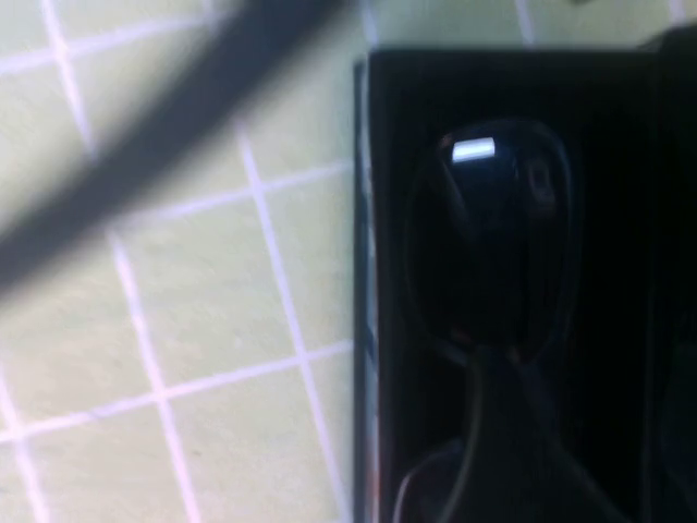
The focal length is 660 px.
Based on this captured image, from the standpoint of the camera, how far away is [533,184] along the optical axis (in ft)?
0.529

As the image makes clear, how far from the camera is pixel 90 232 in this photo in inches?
6.87

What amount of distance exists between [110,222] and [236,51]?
0.183ft

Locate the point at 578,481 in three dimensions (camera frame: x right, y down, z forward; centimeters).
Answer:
(2.7, 2.4, 7.6)

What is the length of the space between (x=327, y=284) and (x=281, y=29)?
6.8cm

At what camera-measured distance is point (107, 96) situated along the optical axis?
6.80 inches

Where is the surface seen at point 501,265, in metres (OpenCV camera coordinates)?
(0.038, -0.003, 0.162)

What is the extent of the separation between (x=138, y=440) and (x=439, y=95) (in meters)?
0.119

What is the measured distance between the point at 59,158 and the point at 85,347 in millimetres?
50

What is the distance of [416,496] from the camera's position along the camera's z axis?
162mm

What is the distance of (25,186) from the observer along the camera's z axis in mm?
174

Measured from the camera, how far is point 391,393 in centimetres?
16.2

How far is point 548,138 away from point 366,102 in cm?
4.5

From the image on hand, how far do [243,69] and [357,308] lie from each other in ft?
0.229

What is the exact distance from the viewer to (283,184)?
0.175 meters

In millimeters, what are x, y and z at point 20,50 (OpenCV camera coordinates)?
(-84, -58, 172)

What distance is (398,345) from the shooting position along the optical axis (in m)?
0.162

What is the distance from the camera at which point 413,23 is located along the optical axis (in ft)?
0.573
